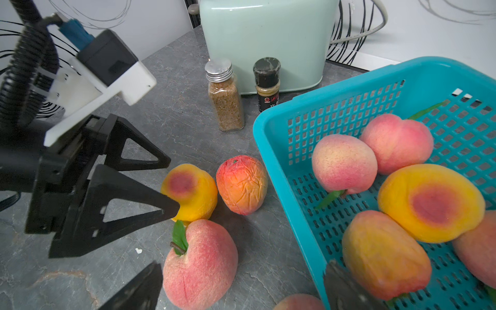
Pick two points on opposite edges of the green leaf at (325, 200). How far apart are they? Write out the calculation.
Physical size ≈ 4.0 cm
Edge pixels: (315, 209), (339, 190)
Size in pixels = sqrt((339 - 315)^2 + (209 - 190)^2) = 31 px
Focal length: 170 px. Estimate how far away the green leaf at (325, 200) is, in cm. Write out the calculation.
Distance = focal length * physical size / size in pixels = 170 * 4.0 / 31 = 21.9 cm
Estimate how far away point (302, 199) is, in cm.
25.4
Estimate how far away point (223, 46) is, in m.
0.303
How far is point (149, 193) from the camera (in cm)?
14.8
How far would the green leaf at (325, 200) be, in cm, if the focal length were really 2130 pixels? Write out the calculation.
Distance = focal length * physical size / size in pixels = 2130 * 4.0 / 31 = 274.8 cm
